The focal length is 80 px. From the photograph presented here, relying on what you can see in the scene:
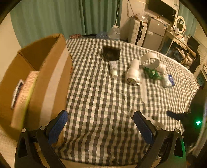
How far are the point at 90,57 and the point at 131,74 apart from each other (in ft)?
0.57

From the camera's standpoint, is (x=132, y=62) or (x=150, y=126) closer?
(x=150, y=126)

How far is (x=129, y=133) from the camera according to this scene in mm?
181

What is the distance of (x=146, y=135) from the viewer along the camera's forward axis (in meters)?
0.06

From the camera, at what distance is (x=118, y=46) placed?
333mm

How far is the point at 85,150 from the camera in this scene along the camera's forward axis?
15.5 cm

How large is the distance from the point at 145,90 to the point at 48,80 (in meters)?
0.28

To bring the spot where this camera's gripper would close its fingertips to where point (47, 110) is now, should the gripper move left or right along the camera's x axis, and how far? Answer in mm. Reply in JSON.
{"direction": "left", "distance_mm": 93}

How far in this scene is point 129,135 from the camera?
178 millimetres

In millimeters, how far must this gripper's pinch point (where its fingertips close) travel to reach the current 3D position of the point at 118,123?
102

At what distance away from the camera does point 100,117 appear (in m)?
0.21

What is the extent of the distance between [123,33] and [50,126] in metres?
2.05

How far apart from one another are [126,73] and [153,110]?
5.92 inches

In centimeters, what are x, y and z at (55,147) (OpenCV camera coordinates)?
(-12.7, 16.7, 15.3)

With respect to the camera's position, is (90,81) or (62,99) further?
(90,81)

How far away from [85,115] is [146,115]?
182mm

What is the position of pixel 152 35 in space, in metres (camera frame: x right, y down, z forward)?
(1.013, -1.033, 1.046)

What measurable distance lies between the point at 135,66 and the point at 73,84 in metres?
0.22

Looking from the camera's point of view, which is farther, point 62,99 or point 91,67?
point 91,67

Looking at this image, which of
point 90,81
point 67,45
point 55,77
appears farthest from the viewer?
point 67,45

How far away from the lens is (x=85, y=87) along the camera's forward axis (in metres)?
0.25

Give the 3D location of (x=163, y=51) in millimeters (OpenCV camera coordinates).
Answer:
(1561, -913, 1361)

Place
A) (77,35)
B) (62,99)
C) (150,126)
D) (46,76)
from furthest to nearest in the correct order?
(77,35)
(62,99)
(46,76)
(150,126)

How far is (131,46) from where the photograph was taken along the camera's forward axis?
1.074 feet

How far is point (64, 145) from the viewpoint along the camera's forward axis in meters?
0.16

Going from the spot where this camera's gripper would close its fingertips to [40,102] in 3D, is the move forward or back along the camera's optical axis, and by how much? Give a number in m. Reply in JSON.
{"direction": "back", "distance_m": 0.033}

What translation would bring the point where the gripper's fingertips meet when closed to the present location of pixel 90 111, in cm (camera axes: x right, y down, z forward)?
(-2.7, 3.1, 8.4)
